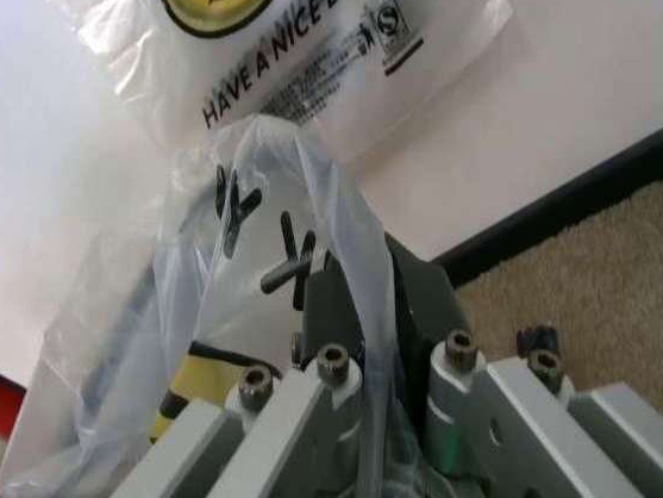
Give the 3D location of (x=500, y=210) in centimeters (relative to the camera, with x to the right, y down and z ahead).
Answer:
(20.4, -3.5, 46.8)

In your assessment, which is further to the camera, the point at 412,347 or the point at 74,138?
the point at 74,138

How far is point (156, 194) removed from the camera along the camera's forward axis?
468mm

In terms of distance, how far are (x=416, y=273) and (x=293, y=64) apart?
0.281m

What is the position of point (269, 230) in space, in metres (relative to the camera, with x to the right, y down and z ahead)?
(-0.022, -0.005, 0.138)

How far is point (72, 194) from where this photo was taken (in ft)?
1.557

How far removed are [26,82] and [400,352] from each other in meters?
0.472

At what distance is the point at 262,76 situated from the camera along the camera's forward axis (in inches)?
13.93

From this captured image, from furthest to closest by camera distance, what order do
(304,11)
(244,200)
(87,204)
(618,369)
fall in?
(87,204) > (618,369) > (304,11) > (244,200)

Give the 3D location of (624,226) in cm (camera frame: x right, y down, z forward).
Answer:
(32.7, -1.8, 43.3)

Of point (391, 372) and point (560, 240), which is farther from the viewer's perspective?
point (560, 240)

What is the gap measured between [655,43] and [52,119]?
0.606m

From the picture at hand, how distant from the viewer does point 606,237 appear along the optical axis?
0.440 meters

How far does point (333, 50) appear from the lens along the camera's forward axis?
34.3 cm

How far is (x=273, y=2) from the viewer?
1.054 ft

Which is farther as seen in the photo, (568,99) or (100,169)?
(100,169)

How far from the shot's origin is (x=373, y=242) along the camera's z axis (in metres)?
0.113

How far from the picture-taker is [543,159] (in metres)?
0.426

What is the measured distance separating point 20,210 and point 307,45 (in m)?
0.424

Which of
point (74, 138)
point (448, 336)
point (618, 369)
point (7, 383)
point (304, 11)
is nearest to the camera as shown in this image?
point (448, 336)

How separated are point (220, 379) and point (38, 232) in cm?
51.9

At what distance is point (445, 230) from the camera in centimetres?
48.8

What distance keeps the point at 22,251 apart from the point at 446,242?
1.937 feet
